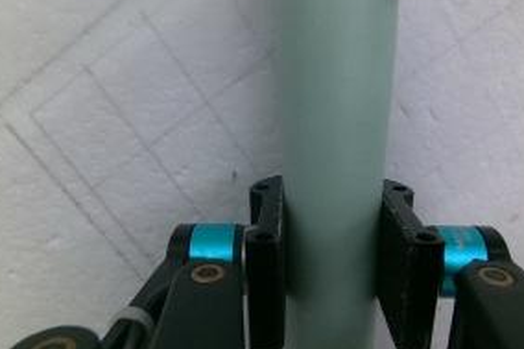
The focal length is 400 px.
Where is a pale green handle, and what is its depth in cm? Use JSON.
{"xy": [340, 2], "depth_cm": 6.4}
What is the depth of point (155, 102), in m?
0.100
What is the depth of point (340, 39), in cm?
6.5
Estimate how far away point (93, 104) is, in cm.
10.0
